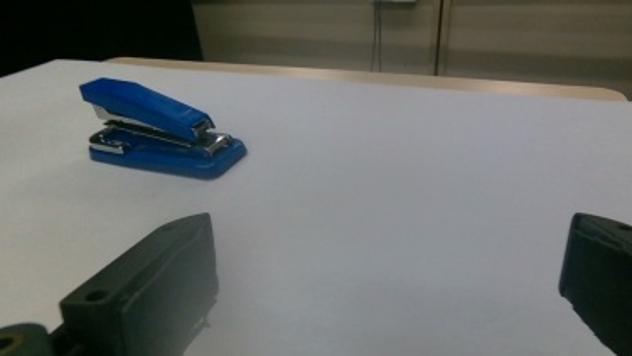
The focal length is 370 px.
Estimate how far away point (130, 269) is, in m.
0.066
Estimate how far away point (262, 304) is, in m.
0.181
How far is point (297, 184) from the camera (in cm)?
26.3
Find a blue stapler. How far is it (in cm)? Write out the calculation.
Position in the image: (159, 137)
Edges: (154, 169), (166, 97)
Apparent size = √((166 − 154)² + (169 − 97)²) = 73 px
Physical size ≈ 5.6 cm
Distance from the camera = focal length × physical size ÷ apparent size = 370 × 5.6 ÷ 73 = 28.4 cm
